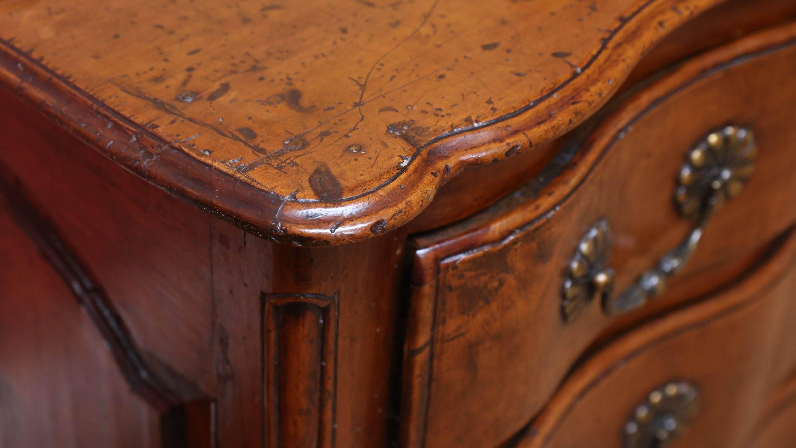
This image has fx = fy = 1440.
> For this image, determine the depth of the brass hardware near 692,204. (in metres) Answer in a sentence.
In camera coordinates, the brass hardware near 692,204 has a depth of 0.581 m.
